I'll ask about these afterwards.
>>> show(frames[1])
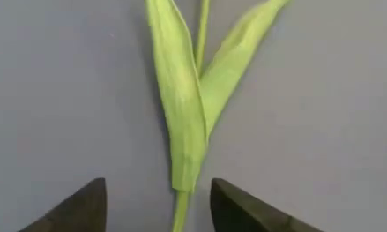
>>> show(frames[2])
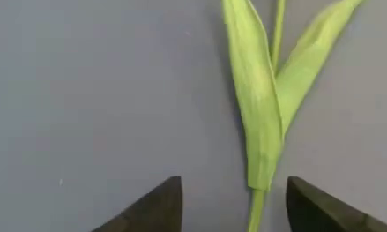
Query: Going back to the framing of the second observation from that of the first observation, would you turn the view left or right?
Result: left
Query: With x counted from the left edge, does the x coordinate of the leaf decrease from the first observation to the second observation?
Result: no
